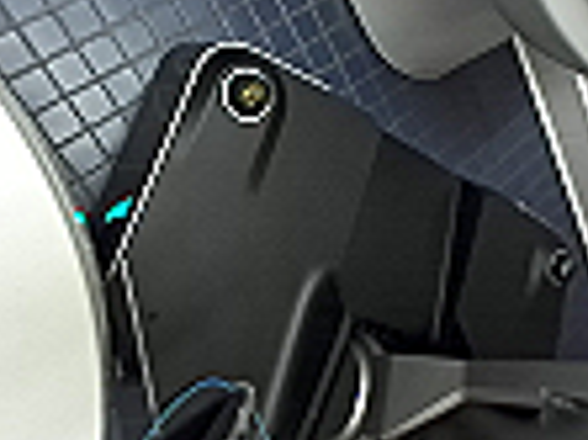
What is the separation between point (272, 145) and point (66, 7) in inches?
15.49

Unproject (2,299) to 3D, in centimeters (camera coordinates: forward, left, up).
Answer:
(27.0, 16.4, -4.5)

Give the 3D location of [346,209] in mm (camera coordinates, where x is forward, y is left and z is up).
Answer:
(538, -60, 12)

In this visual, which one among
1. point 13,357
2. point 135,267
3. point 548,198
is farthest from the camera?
point 548,198

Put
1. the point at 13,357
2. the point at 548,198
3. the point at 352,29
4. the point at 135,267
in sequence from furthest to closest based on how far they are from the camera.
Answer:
the point at 548,198
the point at 352,29
the point at 135,267
the point at 13,357

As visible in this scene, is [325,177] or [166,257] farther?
[325,177]

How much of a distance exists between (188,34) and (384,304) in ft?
1.618

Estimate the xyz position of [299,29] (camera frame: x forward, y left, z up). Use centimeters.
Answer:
(80.4, -0.9, 32.2)

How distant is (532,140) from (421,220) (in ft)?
1.966

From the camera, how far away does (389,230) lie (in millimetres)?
612

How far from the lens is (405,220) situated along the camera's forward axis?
2.059ft

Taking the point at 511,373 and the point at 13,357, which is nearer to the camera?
the point at 13,357

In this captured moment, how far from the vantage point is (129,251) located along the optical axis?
1.408 ft

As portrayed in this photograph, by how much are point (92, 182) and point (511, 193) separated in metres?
0.862

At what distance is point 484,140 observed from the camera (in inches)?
39.82

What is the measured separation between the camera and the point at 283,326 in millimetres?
495

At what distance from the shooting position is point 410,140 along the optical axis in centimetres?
92.6

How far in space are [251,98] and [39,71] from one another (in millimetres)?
364

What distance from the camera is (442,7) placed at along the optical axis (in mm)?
729

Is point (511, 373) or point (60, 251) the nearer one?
point (60, 251)

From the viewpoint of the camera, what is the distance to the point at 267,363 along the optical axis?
0.485 m

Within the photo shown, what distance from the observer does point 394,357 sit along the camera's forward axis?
442mm

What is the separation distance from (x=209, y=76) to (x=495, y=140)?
76.4cm
